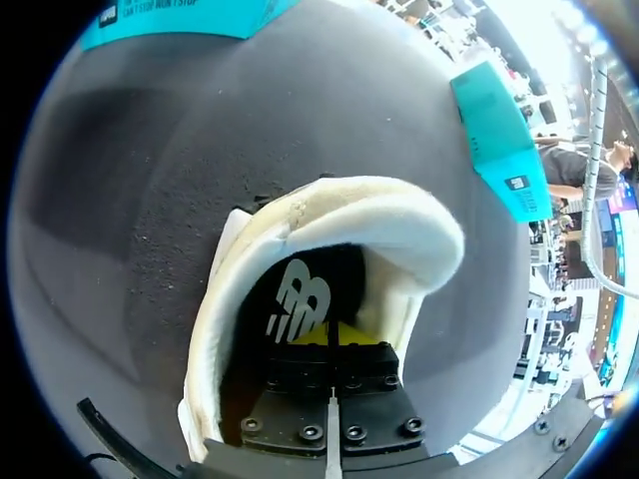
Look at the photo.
If I'm looking through this camera, how far away is the surface at (473, 154)?
A: 78 centimeters B: 31 centimeters C: 20 centimeters D: 49 centimeters
Answer:
B
If I'm looking through this camera, how far away is the surface at (292, 353)?
A: 35 centimeters B: 8 centimeters C: 17 centimeters D: 4 centimeters
Answer:
B
If I'm looking through this camera, how far away is the surface at (506, 283)?
A: 93 centimeters B: 148 centimeters C: 37 centimeters D: 59 centimeters
Answer:
C
If I'm looking through this camera, how far away is the surface at (217, 227)?
A: 9 centimeters B: 13 centimeters
Answer:
B
If I'm looking through this camera, how far away is the surface at (352, 157)?
A: 5 centimeters B: 7 centimeters C: 12 centimeters D: 18 centimeters
Answer:
D
If I'm looking through this camera, how far away is the surface at (437, 139)?
A: 18 centimeters B: 12 centimeters C: 38 centimeters D: 26 centimeters
Answer:
D
